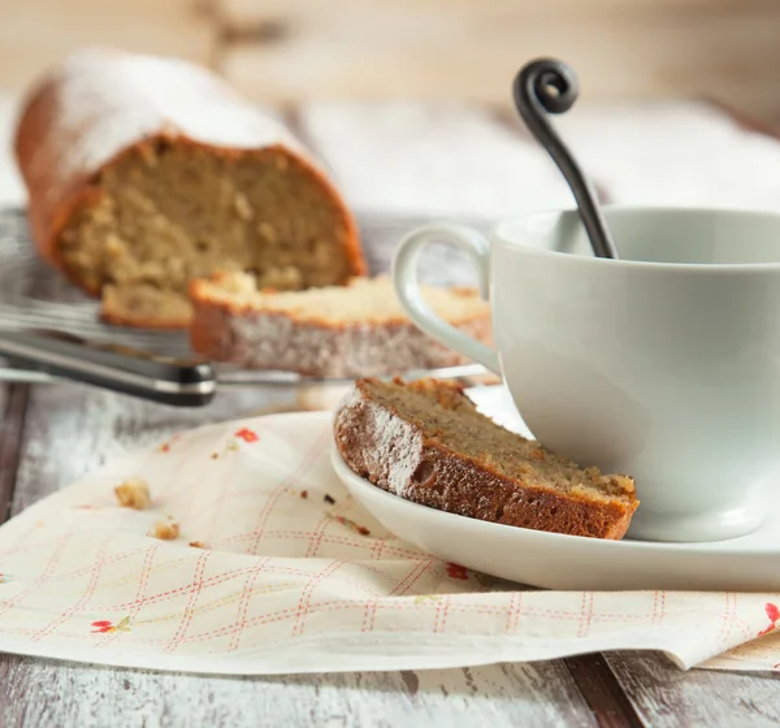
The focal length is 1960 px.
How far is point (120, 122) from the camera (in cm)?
55.4
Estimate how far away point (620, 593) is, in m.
0.350
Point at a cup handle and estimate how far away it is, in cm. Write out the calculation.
Location: (419, 302)
Endpoints: (424, 226), (492, 371)
Size in the image = sqrt((492 - 424)**2 + (371 - 226)**2) = 160 px
True size ~ 3.3 cm
Distance from the camera = focal length * true size / size in the image = 1960 * 3.3 / 160 = 40.4 cm
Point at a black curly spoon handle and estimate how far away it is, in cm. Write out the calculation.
Location: (534, 111)
Endpoints: (532, 61), (605, 256)
Size in the image = sqrt((605 - 532)**2 + (256 - 61)**2) = 208 px
True size ~ 4.2 cm
Distance from the camera = focal length * true size / size in the image = 1960 * 4.2 / 208 = 39.6 cm
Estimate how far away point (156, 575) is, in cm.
36.5
